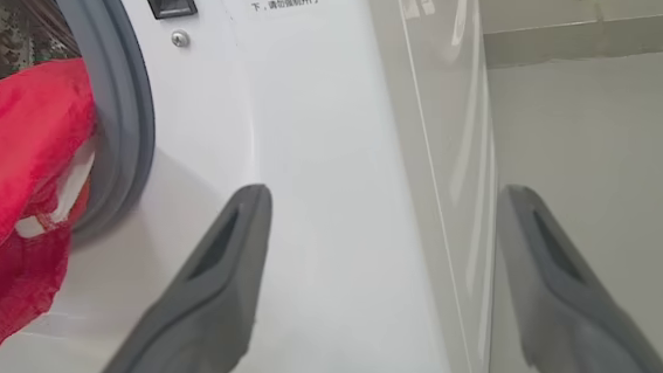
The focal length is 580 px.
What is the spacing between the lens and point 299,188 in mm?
279

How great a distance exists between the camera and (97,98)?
0.296 metres

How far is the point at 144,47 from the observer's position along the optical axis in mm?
270

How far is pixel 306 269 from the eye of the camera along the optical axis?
0.320 meters

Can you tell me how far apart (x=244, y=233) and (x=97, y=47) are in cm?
22.0

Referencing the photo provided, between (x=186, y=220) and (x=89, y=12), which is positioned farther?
(x=186, y=220)

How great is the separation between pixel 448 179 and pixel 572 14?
66.3 cm

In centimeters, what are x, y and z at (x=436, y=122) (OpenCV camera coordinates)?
(6.0, -3.7, 32.4)

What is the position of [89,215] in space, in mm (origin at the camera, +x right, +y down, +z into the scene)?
(-148, 17, 363)

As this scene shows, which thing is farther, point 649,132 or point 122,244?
point 649,132

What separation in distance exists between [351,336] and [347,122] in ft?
0.516

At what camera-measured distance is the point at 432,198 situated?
1.011ft

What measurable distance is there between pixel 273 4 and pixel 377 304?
0.591ft

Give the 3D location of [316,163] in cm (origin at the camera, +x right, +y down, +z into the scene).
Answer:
(-0.7, -1.1, 26.6)

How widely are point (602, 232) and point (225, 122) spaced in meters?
0.510

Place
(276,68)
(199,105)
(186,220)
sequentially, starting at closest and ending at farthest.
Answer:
(276,68), (199,105), (186,220)

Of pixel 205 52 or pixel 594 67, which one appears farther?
pixel 594 67

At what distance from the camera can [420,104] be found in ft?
0.928

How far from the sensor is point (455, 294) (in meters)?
0.364

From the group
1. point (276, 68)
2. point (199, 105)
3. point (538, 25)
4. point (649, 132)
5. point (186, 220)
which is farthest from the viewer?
point (538, 25)

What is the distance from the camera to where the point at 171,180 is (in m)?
0.328

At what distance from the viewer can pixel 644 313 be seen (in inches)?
21.73

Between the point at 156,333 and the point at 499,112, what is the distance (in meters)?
0.837
